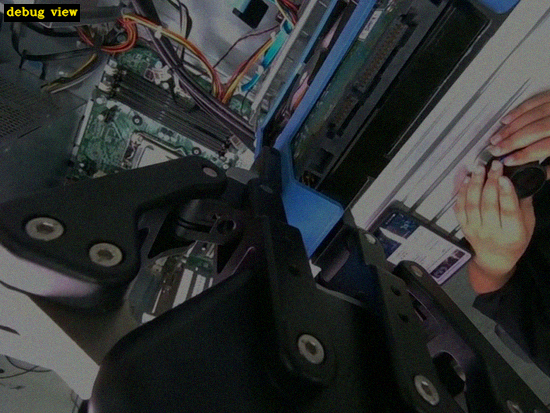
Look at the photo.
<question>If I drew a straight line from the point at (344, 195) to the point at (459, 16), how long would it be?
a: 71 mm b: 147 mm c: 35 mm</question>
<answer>a</answer>
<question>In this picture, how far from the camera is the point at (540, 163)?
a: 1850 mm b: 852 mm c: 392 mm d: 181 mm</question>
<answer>c</answer>
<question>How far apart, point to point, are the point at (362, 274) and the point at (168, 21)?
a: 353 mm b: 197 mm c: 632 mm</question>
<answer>a</answer>
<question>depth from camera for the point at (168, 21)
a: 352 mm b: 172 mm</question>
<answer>a</answer>
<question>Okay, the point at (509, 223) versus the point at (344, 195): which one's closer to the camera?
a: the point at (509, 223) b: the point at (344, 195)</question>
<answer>b</answer>
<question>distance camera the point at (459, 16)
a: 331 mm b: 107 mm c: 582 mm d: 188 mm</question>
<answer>b</answer>
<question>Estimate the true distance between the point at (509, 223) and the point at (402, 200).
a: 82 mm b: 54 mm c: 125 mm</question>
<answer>c</answer>
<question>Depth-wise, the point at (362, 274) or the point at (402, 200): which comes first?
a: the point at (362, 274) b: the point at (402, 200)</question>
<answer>a</answer>
